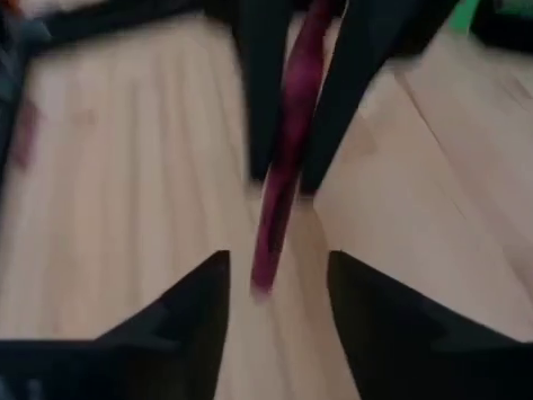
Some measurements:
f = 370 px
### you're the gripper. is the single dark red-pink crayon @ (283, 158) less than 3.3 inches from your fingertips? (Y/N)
Y

